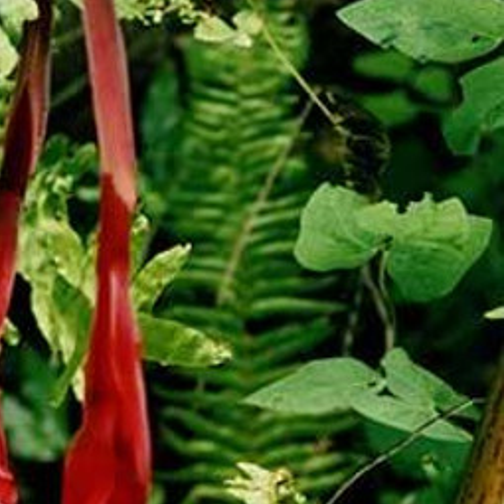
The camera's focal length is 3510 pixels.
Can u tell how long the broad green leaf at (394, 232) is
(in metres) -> 0.070 metres
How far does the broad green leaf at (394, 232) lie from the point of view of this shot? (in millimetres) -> 1337 millimetres
